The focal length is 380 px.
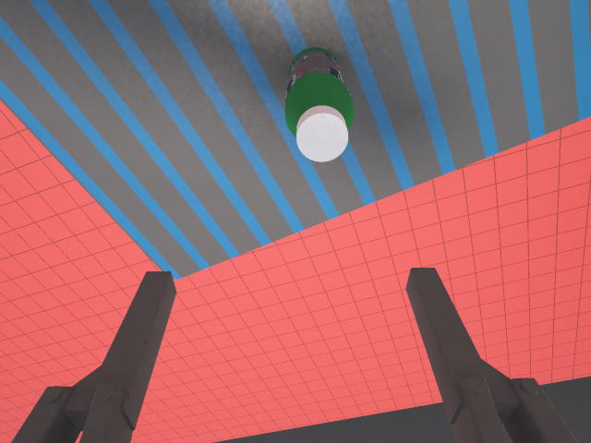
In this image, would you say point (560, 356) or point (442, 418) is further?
point (442, 418)

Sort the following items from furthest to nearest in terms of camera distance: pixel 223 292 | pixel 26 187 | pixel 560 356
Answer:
pixel 560 356 → pixel 223 292 → pixel 26 187

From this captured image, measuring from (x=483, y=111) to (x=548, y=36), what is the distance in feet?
0.236

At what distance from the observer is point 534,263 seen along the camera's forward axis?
45.6 centimetres

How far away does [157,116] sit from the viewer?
0.355 metres

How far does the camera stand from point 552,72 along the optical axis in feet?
1.080

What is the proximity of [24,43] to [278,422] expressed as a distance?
2.109 feet

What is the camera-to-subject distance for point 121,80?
336mm

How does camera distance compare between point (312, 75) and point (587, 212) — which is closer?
point (312, 75)

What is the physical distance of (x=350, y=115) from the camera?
0.247 meters

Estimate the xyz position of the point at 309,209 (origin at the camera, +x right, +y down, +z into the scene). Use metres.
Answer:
(0.015, -0.012, 0.413)

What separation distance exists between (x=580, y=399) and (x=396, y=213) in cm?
254.2

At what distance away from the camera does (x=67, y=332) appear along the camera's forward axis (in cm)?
53.6

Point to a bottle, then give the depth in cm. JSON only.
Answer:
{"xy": [318, 104], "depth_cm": 22.8}

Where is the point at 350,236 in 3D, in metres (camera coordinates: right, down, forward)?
(0.062, 0.017, 0.434)

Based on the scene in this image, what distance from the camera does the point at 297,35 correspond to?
314mm

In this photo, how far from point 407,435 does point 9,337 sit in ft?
8.218

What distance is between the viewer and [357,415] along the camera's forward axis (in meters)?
0.658
